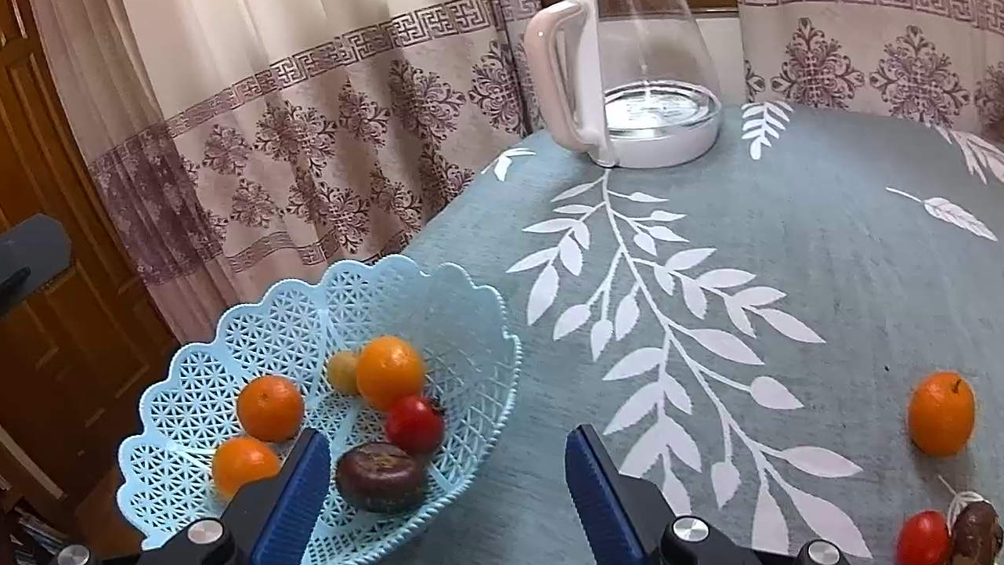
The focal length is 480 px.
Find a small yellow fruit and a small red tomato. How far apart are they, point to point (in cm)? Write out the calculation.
Small yellow fruit: at (341, 369), depth: about 27.8 cm
Small red tomato: at (414, 418), depth: about 22.8 cm
Offset in the image plane: about 5.0 cm
Depth offset = 27.8 - 22.8 = 5.0 cm
Straight-line distance = sqrt(offset in the image plane^2 + depth offset^2) = sqrt(5.0^2 + 5.0^2) = 7.1 cm
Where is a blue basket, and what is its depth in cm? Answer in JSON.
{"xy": [453, 320], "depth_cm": 26.7}
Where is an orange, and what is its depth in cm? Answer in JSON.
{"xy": [271, 404], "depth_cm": 25.2}
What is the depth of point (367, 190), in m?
0.867
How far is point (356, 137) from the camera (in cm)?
81.3
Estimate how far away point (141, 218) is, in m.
1.216
